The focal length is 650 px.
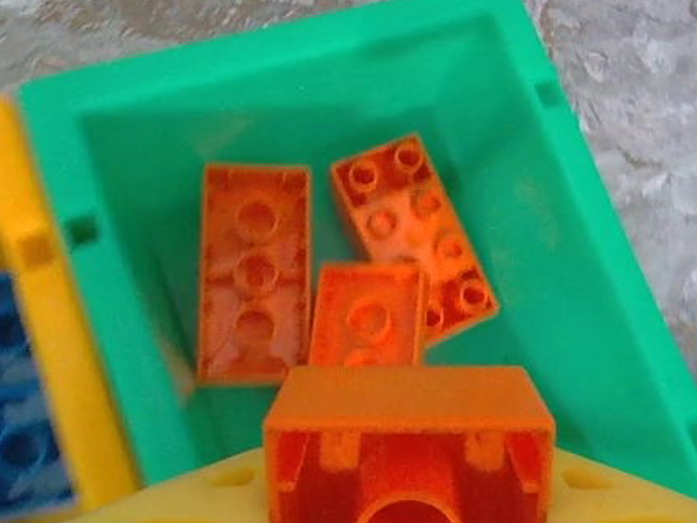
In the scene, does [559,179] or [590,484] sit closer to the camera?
[590,484]

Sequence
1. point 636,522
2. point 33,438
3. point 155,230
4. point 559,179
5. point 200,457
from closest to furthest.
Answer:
point 636,522 < point 200,457 < point 559,179 < point 33,438 < point 155,230

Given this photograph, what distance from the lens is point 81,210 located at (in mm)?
135

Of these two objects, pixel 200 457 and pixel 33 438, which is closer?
pixel 200 457

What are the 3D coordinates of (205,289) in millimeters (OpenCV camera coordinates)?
(-41, 8, 189)

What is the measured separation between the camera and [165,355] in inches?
5.41

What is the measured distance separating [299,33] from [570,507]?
11.8 centimetres

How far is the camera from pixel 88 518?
72mm

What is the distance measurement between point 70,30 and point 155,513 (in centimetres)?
19.8

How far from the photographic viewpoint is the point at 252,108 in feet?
0.541

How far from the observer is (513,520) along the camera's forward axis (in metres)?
0.074

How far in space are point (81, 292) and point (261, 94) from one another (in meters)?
0.063

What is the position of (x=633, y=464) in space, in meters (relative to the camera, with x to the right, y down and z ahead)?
(0.076, 0.054, 0.167)

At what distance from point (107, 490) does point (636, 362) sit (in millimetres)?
119

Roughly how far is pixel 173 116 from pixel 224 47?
21 mm

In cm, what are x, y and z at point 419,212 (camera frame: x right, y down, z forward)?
(2.2, -1.6, 20.2)

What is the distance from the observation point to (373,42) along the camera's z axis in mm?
153

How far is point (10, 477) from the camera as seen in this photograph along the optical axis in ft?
0.577

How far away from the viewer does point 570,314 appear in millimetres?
171

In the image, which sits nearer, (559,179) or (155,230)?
(559,179)

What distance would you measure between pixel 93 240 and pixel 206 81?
0.138 ft

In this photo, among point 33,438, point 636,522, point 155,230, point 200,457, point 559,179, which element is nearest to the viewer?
point 636,522

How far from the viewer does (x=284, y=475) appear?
6.9 cm
